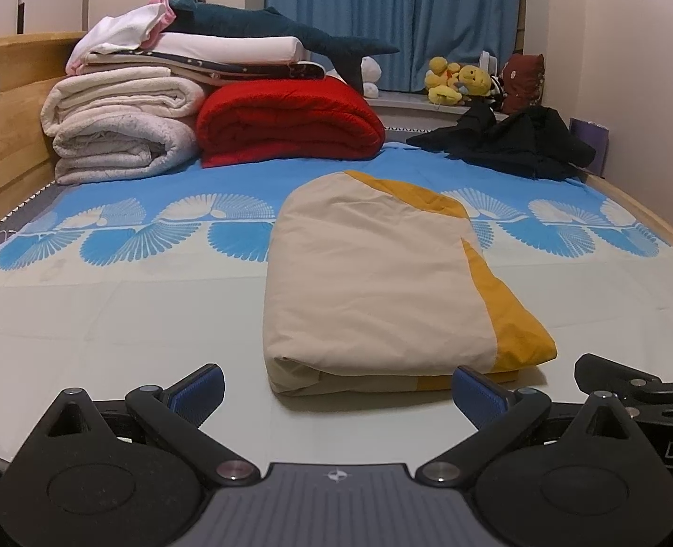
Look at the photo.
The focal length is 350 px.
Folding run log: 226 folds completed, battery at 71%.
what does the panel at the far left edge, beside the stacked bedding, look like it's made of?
light brown wood
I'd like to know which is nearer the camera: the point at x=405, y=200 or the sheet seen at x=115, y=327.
the sheet seen at x=115, y=327
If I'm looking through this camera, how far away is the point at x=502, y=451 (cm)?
6.4 cm
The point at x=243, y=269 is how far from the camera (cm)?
53.1 cm
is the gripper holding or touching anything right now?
No, its jaws are open and nothing is between them.
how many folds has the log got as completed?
226 folds
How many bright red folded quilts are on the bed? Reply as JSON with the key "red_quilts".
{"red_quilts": 1}
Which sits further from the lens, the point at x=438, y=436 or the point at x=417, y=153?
the point at x=417, y=153
